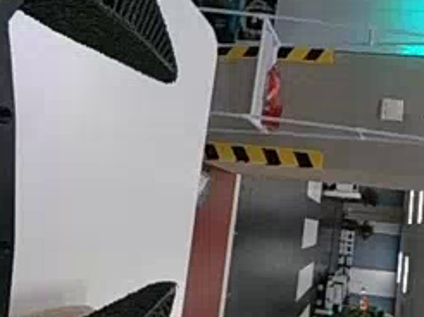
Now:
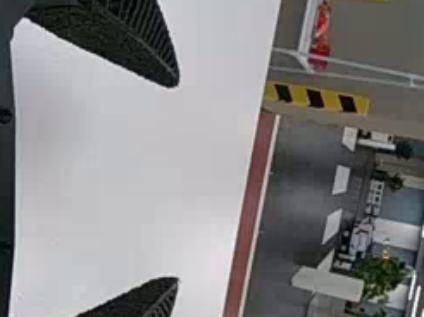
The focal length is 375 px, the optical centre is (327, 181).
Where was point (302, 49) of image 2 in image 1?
[254, 112]
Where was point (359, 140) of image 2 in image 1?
[324, 192]
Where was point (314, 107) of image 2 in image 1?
[271, 165]
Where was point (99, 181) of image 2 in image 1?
[28, 261]
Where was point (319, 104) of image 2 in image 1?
[276, 161]
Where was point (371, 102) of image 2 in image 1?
[325, 156]
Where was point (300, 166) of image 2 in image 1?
[266, 223]
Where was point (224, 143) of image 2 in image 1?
[161, 213]
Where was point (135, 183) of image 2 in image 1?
[67, 259]
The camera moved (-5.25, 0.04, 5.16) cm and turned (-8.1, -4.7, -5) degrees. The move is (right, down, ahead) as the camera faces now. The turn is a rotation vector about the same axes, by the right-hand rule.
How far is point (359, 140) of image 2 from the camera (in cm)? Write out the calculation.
Same point in image 1: (324, 192)
Lens distortion: small
Corrected for the turn = (324, 192) rotated by (8.1, 4.7, 5) degrees = (356, 140)
Disparity in x = 356 − 359 = -3 px, too small to triangulate
Estimated depth ≈ 877.4 cm
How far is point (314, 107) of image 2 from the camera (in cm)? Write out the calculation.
Same point in image 1: (271, 165)
Lens distortion: small
Corrected for the turn = (271, 165) rotated by (8.1, 4.7, 5) degrees = (305, 108)
Disparity in x = 305 − 314 = -9 px, too small to triangulate
Estimated depth ≈ 213.3 cm
